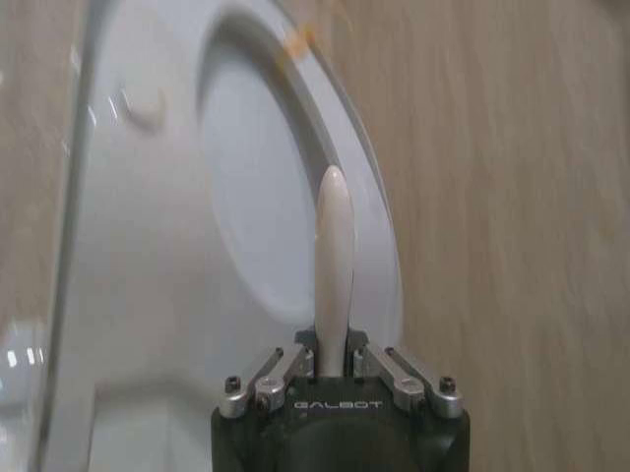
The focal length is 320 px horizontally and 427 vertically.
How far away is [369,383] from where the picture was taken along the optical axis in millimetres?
138

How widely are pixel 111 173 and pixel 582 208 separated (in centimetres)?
66.6

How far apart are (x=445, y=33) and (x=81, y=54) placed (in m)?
0.753

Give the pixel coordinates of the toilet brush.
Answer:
(333, 265)

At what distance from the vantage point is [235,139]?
0.392 m

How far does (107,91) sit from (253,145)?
18.5 centimetres

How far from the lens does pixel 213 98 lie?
0.382 metres

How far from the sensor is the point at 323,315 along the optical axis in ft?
0.567

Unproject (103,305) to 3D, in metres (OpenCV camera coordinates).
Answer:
(-0.141, 0.032, 0.212)

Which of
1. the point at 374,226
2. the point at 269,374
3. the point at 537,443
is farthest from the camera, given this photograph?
the point at 537,443

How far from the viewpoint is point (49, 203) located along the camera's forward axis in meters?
0.450

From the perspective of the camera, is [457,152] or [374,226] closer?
[374,226]

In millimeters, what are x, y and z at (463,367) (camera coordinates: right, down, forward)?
(291, 187, 629)

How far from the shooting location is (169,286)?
239mm

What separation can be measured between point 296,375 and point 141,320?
5.56 inches

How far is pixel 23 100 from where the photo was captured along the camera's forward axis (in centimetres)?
45.0

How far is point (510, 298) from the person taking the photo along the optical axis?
0.587 m

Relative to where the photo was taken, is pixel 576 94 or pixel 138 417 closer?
pixel 138 417
